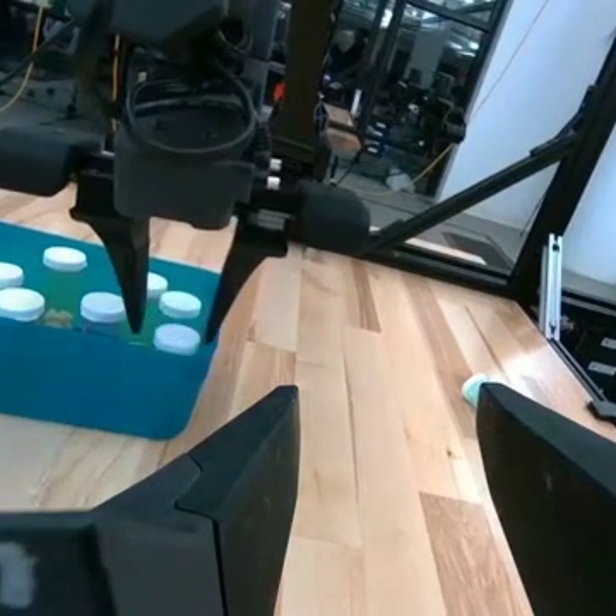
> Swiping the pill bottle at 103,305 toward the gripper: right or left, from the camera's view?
Right.
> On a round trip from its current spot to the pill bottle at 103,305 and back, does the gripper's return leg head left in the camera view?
No.
